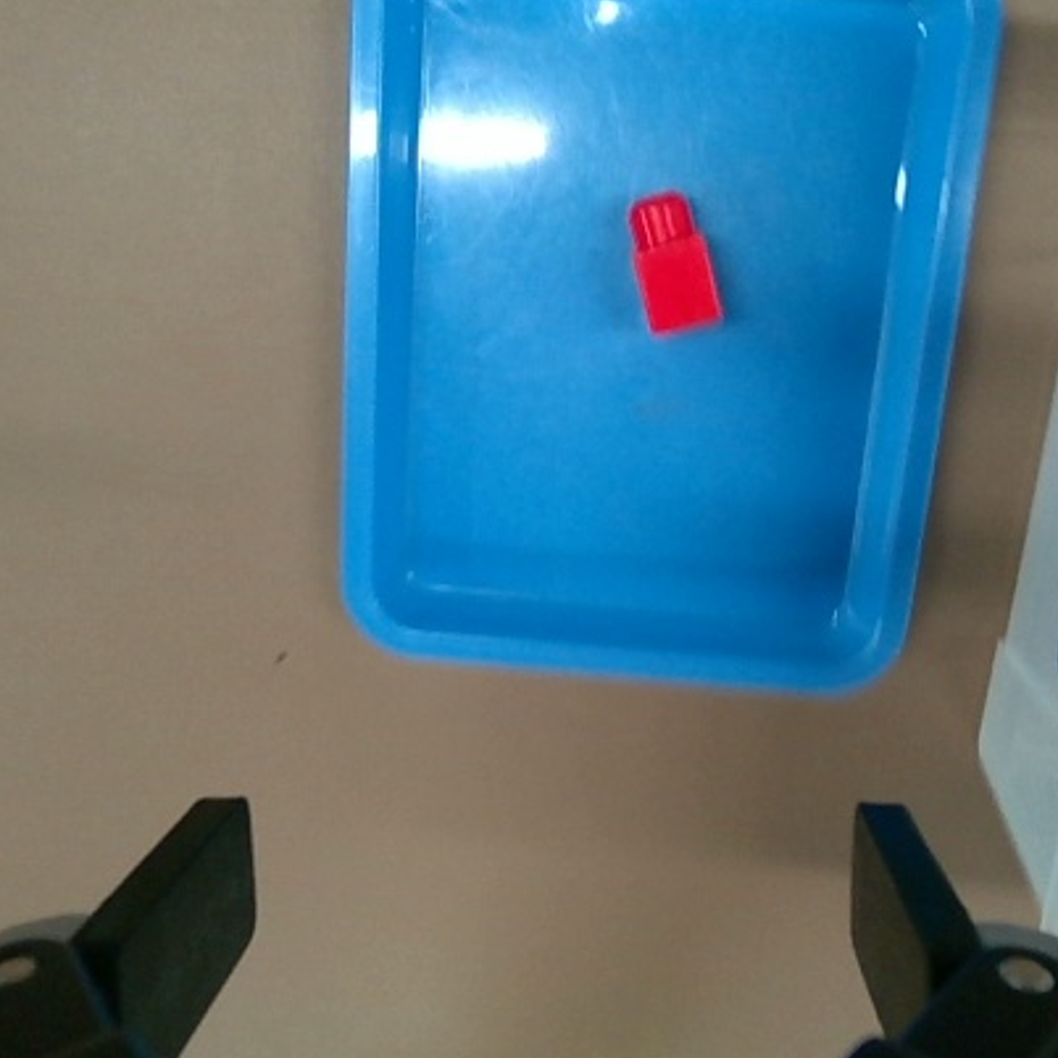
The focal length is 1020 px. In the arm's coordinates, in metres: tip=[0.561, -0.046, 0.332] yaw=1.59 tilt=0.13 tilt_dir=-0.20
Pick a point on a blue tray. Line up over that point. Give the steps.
Blue tray: pixel (588, 493)
Where the gripper would land: (613, 460)
Offset right in the image ≈ -0.012 m
Offset up in the image ≈ -0.016 m
Image right, in the arm's axes = (cos(yaw), sin(yaw)) = (cos(1.59), sin(1.59)) = (-0.019, 1.000)
Image up, in the arm's axes = (-sin(yaw), cos(yaw)) = (-1.000, -0.019)
Move = offset right × image right + offset up × image up = -0.012 × (-0.019, 1.000) + (-0.016) × (-1.000, -0.019) = (0.016, -0.012) m
New position = tip + move = (0.561, -0.046) + (0.016, -0.012) = (0.577, -0.058) m
Distance to move = √(0.016² + (-0.012)²) = 0.02000 m
Lined up before the move (within 0.02 m)? 0.02000 ≥ 0.02, so no
